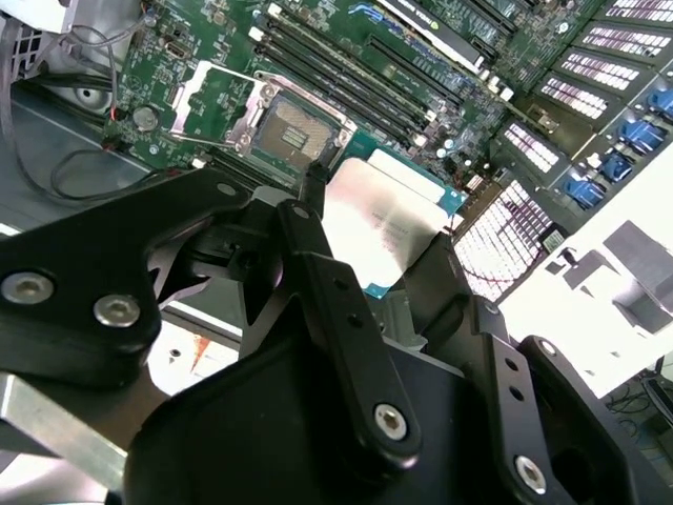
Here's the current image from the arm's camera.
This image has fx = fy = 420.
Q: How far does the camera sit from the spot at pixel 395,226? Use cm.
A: I'd say 14.6 cm.
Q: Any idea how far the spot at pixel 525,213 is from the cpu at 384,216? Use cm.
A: It comes to 17.3 cm.
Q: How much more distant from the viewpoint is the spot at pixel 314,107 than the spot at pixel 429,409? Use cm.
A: Close to 25.6 cm.
